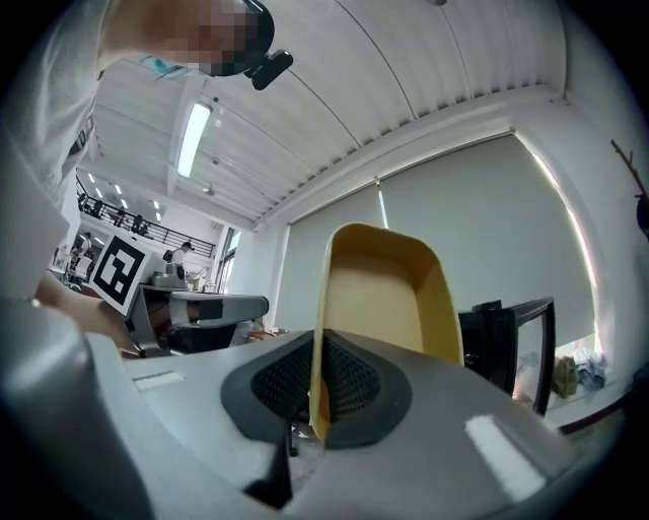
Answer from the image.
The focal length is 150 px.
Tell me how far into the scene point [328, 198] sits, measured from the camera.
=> ~2.39 m
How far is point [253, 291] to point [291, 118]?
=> ~2.88 m
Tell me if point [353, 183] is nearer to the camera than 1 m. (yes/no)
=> No
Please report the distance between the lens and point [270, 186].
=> ~2.56 m
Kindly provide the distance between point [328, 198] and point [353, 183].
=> ~0.48 m
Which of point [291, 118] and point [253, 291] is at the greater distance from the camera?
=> Point [253, 291]
